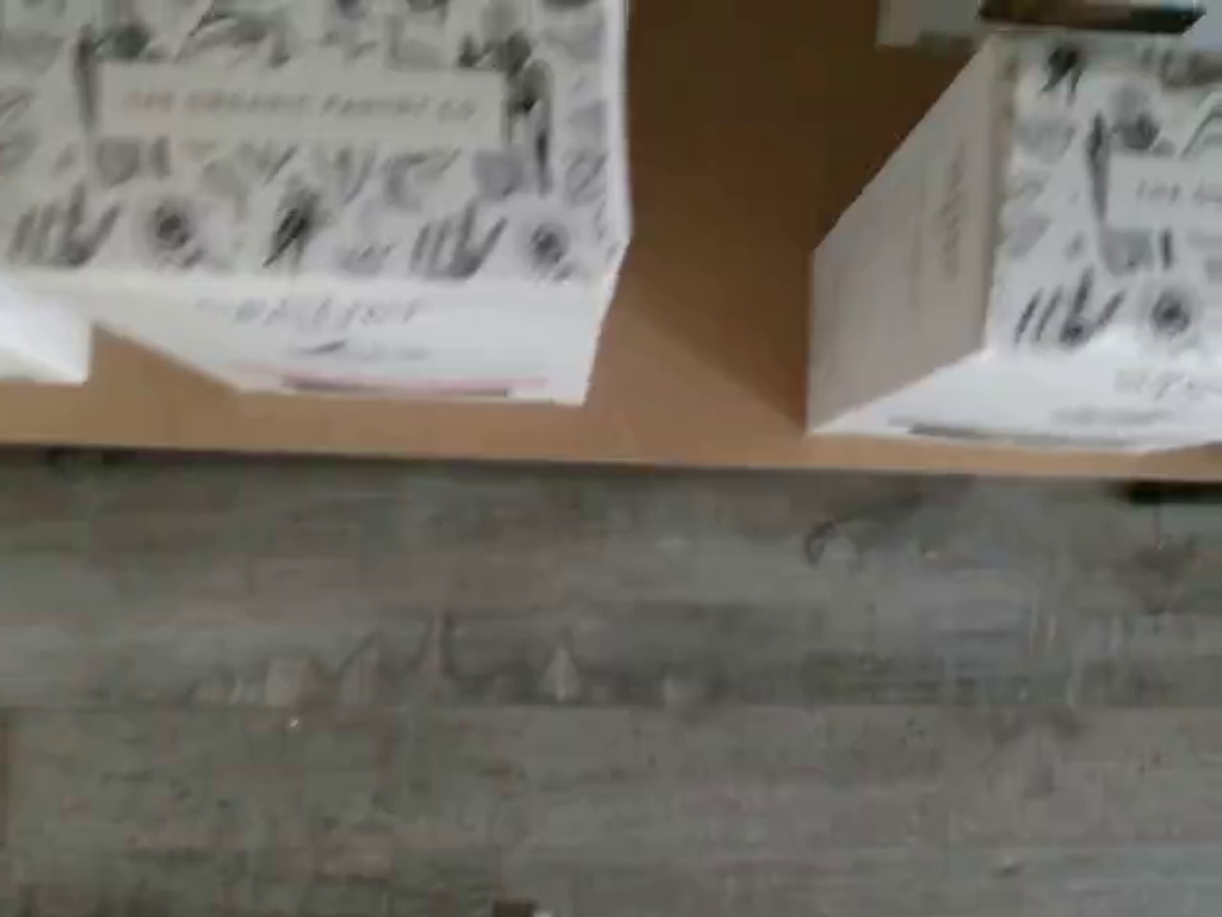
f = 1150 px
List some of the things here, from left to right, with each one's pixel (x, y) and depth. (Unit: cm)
- white patterned box: [426, 197]; 22.2 cm
- white patterned box: [1037, 262]; 22.6 cm

